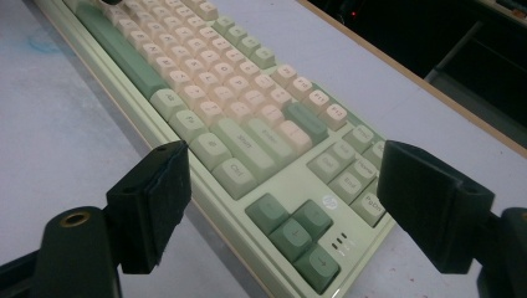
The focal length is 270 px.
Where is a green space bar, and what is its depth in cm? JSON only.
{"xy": [147, 81], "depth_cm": 18.5}
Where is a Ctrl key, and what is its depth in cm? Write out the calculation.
Pixel: (231, 173)
Edge pixels: (222, 163), (247, 191)
Apparent size = √((247 − 222)² + (191 − 163)²) = 38 px
Real size ≈ 2.2 cm
Distance = focal length × real size / apparent size = 270 × 2.2 / 38 = 15.6 cm
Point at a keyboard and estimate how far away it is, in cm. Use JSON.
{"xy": [204, 90], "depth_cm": 20.2}
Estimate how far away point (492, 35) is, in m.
1.24
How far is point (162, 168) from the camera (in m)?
0.08
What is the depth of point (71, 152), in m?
0.16
